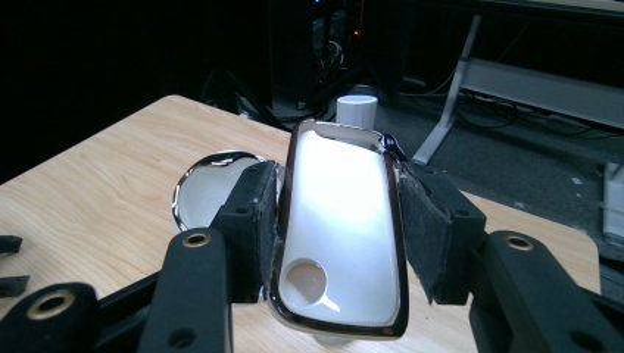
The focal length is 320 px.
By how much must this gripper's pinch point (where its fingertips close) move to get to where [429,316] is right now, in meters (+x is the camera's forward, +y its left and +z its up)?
(0.224, -0.115, -0.142)

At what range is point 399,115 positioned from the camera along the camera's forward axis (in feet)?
6.157

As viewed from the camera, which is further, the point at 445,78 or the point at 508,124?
the point at 445,78

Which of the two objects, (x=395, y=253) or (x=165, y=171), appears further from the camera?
(x=165, y=171)

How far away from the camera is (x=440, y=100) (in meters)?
1.986

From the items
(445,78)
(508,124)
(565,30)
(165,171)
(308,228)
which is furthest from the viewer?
(445,78)

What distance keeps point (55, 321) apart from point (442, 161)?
5.413 ft

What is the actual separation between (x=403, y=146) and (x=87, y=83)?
4.536 feet

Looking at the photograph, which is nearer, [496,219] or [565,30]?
[496,219]

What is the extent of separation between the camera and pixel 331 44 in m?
1.871

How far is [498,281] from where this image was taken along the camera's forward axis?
0.200 ft

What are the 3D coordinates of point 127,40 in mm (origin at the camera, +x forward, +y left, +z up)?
(1168, 677, 500)

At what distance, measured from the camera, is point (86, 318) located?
2.10 inches

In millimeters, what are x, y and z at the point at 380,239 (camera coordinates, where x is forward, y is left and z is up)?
(93, -20, -18)

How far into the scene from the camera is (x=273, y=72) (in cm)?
189.1

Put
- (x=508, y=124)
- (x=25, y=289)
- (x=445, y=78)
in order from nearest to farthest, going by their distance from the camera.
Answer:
1. (x=25, y=289)
2. (x=508, y=124)
3. (x=445, y=78)

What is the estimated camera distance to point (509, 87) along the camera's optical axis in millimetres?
1450

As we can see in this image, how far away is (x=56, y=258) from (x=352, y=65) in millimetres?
1950

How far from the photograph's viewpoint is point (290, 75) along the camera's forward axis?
6.012 ft

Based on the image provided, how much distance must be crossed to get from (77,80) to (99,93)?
0.084 metres

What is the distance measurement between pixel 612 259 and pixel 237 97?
1.731m

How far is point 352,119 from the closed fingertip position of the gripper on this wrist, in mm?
60

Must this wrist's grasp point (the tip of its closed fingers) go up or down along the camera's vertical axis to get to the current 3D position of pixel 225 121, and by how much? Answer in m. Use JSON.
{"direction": "up", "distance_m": 0.115}

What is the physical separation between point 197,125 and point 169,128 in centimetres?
5.3

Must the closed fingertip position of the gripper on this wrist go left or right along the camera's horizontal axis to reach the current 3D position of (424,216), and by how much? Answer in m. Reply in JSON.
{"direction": "right", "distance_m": 0.021}

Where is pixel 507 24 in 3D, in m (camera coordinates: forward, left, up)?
(1.502, -0.926, 0.720)

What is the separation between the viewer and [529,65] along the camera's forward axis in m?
1.535
